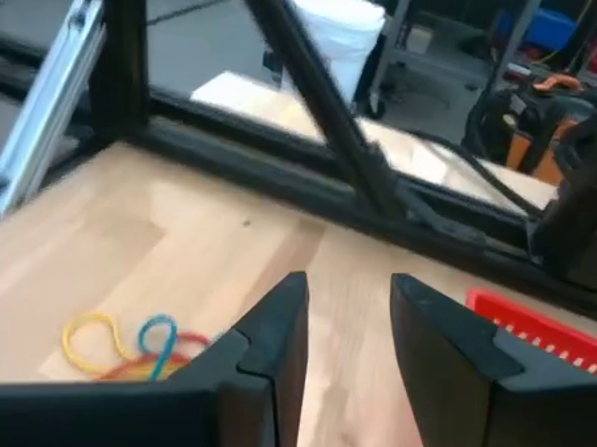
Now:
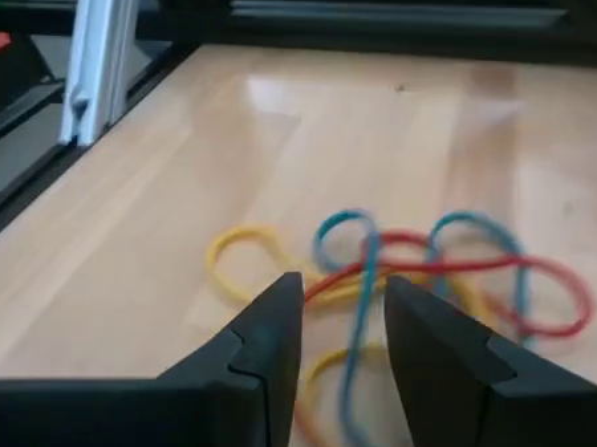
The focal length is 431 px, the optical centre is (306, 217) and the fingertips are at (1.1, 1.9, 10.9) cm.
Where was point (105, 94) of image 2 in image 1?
[26, 176]
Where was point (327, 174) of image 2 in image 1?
[167, 282]
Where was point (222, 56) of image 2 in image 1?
[128, 159]
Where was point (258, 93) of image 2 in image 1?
[144, 201]
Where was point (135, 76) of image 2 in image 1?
[59, 156]
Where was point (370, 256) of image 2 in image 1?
[167, 350]
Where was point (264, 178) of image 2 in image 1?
[124, 276]
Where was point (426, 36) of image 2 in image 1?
[278, 188]
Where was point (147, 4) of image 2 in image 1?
[83, 106]
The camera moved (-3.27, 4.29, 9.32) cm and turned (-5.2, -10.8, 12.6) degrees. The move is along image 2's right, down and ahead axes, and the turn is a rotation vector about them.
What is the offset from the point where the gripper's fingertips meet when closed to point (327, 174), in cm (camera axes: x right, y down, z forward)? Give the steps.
Same point in image 1: (167, 282)
Lens distortion: small
With the camera's turn undone = (167, 282) rotated by (5.2, 10.8, -12.6) degrees = (265, 260)
Disparity in y = 260 - 174 = 86 px
Pixels from centre = 260 - 217 = 43 px
Depth = (focal length * move down - pixels from centre * move ahead) / disparity = (431 * 4.29 - 43 * 9.32) / 86 = (1848.99 - 400.76) / 86 = 1448.23 / 86 = 16.8 cm
Right of the camera = (x - centre x) * depth / focal length = (327 - 306) * 16.8 / 431 = 0.8 cm
Down from the camera = (y - centre y) * depth / focal length = (174 - 217) * 16.8 / 431 = -1.7 cm
From the fingertips = (right, down, depth) - fingertips = (0.8, -1.7, 16.8) - (1.1, 1.9, 10.9) = (-0.3, -3.6, 5.9) cm
If I closed now, would that point be between the fingertips? no
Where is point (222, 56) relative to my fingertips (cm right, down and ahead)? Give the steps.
Same point in image 1: (128, 159)
Lens distortion: small
With the camera's turn undone = (128, 159) rotated by (5.2, 10.8, -12.6) degrees = (203, 153)
Disparity in y = 153 - 56 = 97 px
Pixels from centre = 153 - 217 = -64 px
Depth = (focal length * move down - pixels from centre * move ahead) / disparity = (431 * 4.29 - (-64) * 9.32) / 97 = (1848.99 - (-596.48)) / 97 = 2445.47 / 97 = 25.2 cm
Right of the camera = (x - centre x) * depth / focal length = (222 - 306) * 25.2 / 431 = -4.9 cm
Down from the camera = (y - centre y) * depth / focal length = (56 - 217) * 25.2 / 431 = -9.4 cm
From the fingertips = (right, down, depth) - fingertips = (-4.9, -9.4, 25.2) - (1.1, 1.9, 10.9) = (-6.0, -11.3, 14.3) cm
If I closed now, would that point be between the fingertips? no
